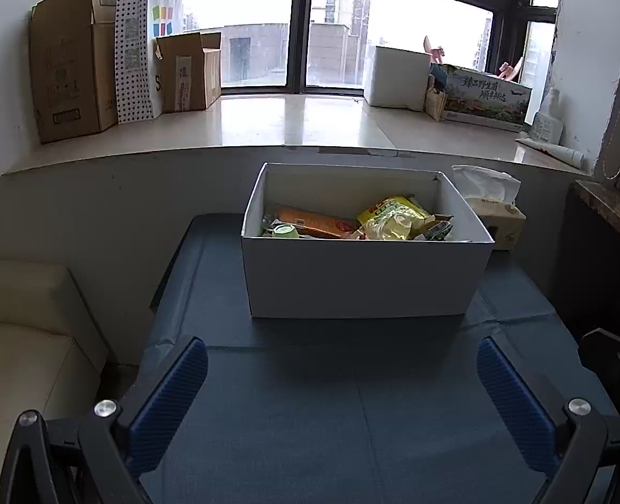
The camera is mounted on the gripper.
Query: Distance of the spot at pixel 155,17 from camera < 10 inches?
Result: no
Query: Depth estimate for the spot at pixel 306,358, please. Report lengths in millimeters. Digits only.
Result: 357
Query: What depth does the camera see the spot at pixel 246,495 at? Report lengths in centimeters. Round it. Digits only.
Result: 23
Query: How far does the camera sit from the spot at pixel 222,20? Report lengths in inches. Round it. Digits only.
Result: 33
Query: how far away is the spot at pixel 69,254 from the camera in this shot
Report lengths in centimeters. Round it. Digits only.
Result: 64
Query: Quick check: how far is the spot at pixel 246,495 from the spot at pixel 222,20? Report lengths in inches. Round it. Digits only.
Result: 46
